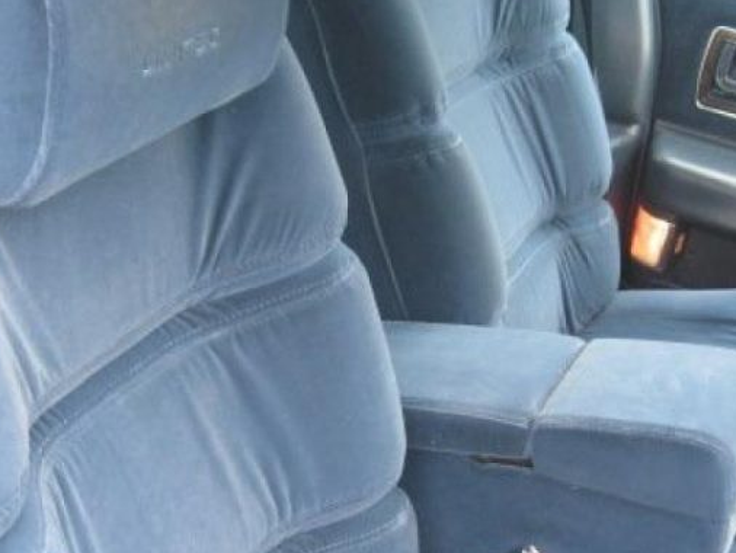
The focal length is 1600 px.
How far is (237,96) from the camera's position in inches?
55.7

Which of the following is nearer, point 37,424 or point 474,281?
point 37,424

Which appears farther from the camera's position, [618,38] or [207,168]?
[618,38]

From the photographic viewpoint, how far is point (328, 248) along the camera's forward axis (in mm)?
1512

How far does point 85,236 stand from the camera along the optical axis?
1267 mm

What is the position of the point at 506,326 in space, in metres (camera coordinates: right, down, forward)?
(0.19, 0.07, 2.19)

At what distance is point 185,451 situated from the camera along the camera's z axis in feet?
4.48

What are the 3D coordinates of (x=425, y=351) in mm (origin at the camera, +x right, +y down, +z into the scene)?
(66, 86, 1825)

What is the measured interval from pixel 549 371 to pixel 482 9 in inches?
30.4

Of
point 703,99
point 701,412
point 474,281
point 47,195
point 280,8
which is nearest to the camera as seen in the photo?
point 47,195

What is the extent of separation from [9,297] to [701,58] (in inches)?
76.1

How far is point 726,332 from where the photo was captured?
248 centimetres

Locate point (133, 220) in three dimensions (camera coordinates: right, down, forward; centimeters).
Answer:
(-20, -5, 132)

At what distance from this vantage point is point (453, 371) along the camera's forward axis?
176 cm

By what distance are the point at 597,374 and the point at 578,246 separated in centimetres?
81

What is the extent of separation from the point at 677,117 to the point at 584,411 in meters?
1.37

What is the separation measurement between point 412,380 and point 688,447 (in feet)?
1.05

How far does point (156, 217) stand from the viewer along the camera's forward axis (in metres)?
1.35

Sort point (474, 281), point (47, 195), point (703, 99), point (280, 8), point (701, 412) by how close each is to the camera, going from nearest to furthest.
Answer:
point (47, 195)
point (280, 8)
point (701, 412)
point (474, 281)
point (703, 99)

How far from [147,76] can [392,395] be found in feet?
1.57

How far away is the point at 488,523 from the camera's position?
5.58 ft

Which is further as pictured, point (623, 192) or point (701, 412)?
point (623, 192)

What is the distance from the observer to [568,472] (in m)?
1.64
